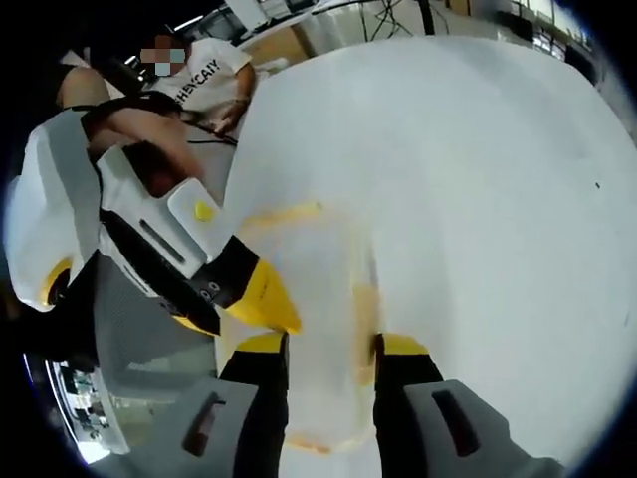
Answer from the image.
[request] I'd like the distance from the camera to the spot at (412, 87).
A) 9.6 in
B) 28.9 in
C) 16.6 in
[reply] A
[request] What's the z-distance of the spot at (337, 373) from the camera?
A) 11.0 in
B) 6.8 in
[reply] B
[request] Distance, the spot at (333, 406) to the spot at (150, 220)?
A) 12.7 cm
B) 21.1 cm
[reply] B
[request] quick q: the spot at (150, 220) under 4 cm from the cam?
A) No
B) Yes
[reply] A
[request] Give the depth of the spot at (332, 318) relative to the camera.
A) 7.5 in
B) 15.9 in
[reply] A
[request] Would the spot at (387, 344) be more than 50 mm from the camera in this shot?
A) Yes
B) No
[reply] A
